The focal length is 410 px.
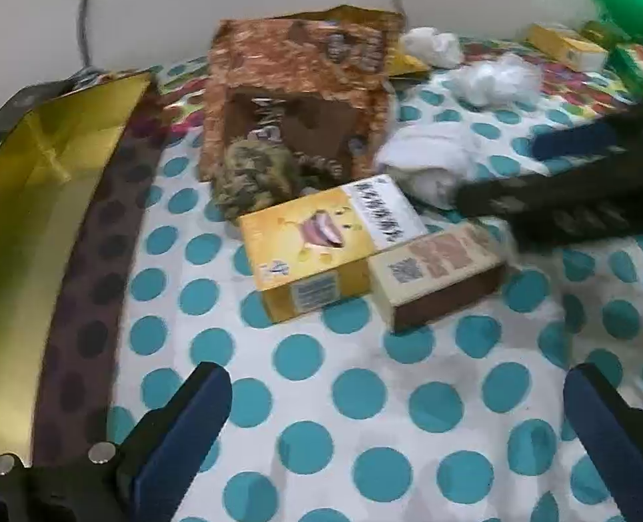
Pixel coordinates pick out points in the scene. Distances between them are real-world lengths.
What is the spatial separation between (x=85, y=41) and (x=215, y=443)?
1.628 ft

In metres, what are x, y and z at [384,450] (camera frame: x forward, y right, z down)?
(0.157, 0.024, 0.080)

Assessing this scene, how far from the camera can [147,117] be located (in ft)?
0.893

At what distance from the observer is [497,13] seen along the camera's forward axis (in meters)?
0.391

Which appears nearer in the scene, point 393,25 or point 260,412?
point 260,412

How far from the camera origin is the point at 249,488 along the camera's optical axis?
152 millimetres

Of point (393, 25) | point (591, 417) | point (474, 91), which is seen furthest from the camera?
point (474, 91)

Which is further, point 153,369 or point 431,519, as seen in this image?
point 153,369

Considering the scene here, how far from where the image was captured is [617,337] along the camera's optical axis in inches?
6.64

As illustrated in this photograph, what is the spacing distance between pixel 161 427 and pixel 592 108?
40.6 centimetres

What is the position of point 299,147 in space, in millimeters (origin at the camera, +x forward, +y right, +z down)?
(249, -15, -70)

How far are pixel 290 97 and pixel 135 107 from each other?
11.3cm

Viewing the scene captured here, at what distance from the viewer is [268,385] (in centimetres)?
18.2

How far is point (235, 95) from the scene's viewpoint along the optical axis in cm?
24.4

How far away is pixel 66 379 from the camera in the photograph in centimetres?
14.5

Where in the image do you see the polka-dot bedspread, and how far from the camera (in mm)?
[377,457], 156 mm

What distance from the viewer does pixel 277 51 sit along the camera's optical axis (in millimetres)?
231

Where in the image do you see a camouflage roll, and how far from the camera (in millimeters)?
[257, 177], 212 millimeters

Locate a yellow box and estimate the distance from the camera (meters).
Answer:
[323, 250], 0.192 meters

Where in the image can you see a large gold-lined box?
[3,250]

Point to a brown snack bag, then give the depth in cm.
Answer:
(297, 103), 24.1 cm

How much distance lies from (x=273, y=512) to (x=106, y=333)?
120 mm
